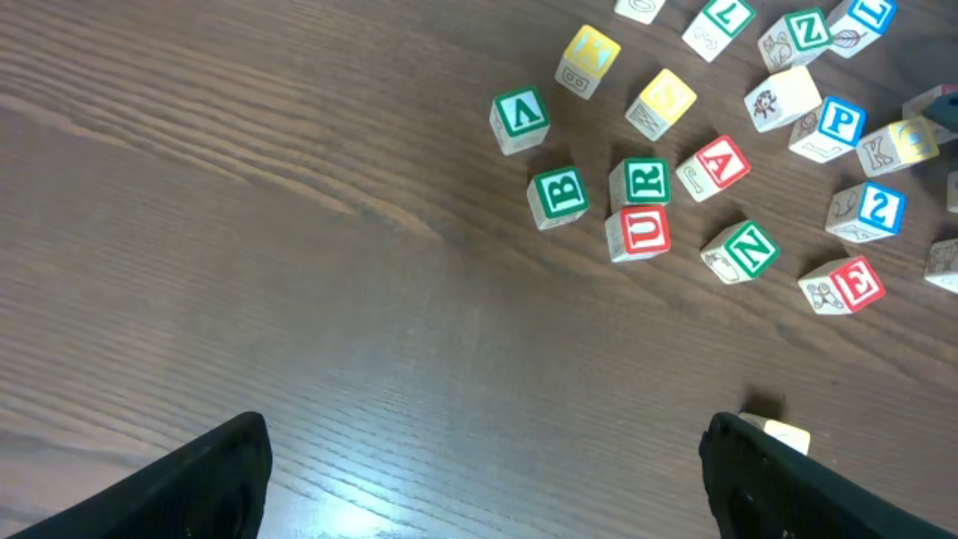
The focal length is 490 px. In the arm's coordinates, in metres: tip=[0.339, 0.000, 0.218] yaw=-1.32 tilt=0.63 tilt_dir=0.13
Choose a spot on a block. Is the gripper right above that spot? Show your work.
Block: at (666, 98)
Spot straight below the gripper: (449, 380)
Gap right in the picture ≈ 0.140 m
Gap up in the picture ≈ 0.187 m
Picture right, in the arm's axes = (cos(yaw), sin(yaw)) = (cos(-1.32), sin(-1.32)) = (0.248, -0.969)
Picture up, in the arm's axes = (-sin(yaw), cos(yaw)) = (0.969, 0.248)
Move = gap right · picture right + gap up · picture up = 0.140 · (0.248, -0.969) + 0.187 · (0.969, 0.248) = (0.216, -0.089) m
Goal = tip + move = (0.339, 0.000) + (0.216, -0.089) = (0.555, -0.089) m
Distance to move = √(0.216² + (-0.089)²) = 0.234 m
Lined up (within 0.02 m)? 0.234 ≥ 0.02, so no
